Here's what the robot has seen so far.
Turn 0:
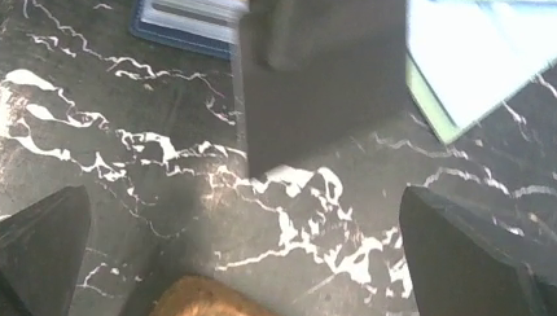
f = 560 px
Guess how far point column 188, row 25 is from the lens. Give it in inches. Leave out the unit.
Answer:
12.2
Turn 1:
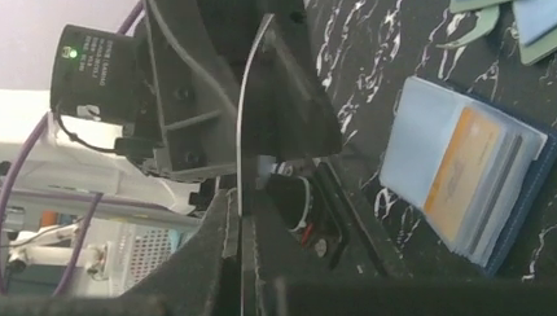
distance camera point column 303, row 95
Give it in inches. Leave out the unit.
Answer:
8.2
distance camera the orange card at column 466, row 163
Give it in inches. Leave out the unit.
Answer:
15.5
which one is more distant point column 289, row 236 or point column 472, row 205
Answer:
point column 472, row 205
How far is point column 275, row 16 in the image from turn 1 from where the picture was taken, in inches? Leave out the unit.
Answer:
9.7
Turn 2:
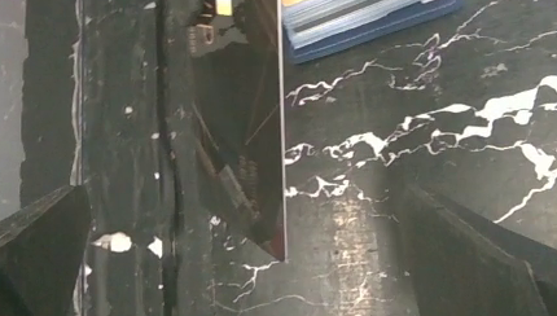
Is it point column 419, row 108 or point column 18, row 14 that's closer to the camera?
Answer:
point column 419, row 108
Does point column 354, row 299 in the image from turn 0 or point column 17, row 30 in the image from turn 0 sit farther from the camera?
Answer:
point column 354, row 299 in the image from turn 0
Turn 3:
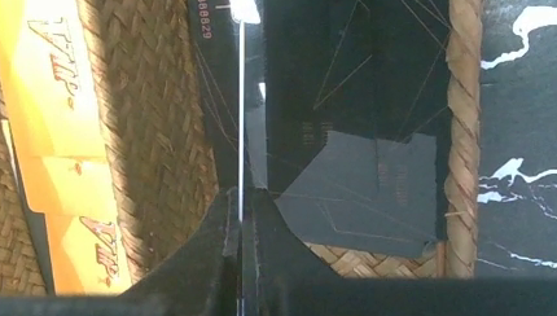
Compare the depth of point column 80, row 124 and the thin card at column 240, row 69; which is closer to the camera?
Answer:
thin card at column 240, row 69
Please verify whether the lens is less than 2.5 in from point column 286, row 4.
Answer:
no
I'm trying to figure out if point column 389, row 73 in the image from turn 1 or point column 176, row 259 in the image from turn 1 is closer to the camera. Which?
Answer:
point column 176, row 259 in the image from turn 1
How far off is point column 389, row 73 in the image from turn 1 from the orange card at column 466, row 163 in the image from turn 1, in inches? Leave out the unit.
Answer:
7.3
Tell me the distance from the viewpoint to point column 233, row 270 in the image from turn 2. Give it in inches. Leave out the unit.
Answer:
13.5
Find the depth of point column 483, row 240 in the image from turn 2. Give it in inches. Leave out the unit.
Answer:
4.0
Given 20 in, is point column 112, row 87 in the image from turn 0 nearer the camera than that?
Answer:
yes
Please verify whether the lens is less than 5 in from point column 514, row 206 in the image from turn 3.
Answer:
no
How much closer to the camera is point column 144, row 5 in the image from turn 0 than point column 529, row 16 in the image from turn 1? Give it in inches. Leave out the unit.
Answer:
2.9
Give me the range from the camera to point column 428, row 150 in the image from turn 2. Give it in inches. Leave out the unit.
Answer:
12.3
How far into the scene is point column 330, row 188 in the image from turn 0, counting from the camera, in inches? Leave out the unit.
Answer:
13.6
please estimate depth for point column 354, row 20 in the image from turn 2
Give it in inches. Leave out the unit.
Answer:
12.7
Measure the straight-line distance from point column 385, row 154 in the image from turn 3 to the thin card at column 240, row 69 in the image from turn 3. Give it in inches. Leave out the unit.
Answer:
2.1
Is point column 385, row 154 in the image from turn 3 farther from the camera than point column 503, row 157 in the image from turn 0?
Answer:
no
